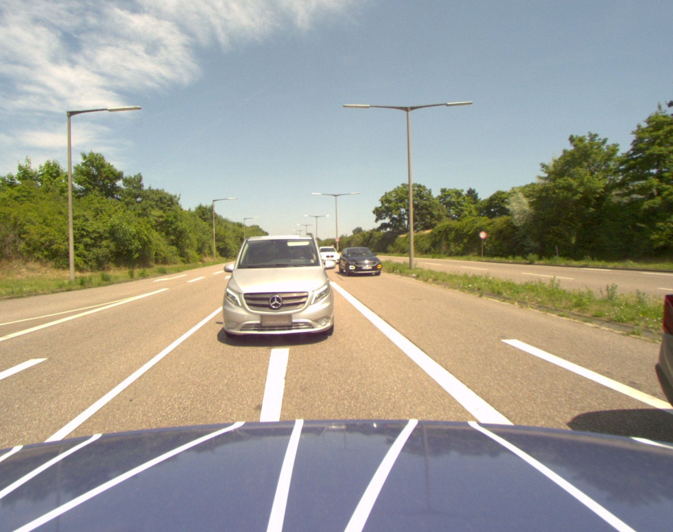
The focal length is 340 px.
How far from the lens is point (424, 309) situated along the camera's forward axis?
908 centimetres

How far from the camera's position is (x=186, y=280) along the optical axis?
62.7 ft

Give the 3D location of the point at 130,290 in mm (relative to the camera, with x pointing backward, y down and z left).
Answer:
(-14893, 1143, 9760)

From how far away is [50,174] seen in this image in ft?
83.3

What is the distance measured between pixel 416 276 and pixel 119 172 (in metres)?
26.8

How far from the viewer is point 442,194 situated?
82.4 metres

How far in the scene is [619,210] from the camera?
22.7 metres

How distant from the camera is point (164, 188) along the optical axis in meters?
39.5

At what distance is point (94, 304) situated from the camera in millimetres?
10741

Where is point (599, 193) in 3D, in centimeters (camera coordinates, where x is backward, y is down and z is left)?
(-2334, -469, -1651)

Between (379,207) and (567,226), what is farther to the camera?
(379,207)

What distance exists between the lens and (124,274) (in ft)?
71.5

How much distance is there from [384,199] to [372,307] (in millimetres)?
55964

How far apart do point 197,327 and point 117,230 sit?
21109 mm

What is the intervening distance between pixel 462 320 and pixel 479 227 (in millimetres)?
32471

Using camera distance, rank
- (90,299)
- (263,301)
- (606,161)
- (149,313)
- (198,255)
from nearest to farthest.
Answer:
(263,301) < (149,313) < (90,299) < (606,161) < (198,255)

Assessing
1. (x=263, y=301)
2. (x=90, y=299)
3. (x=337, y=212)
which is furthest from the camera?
(x=337, y=212)

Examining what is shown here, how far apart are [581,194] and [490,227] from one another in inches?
454

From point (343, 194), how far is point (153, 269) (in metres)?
27.7

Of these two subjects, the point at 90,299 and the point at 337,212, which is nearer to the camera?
the point at 90,299

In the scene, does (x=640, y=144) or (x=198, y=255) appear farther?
(x=198, y=255)

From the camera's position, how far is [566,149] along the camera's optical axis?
2494cm

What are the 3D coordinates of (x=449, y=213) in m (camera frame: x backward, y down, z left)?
(-78.40, -11.85, -24.63)
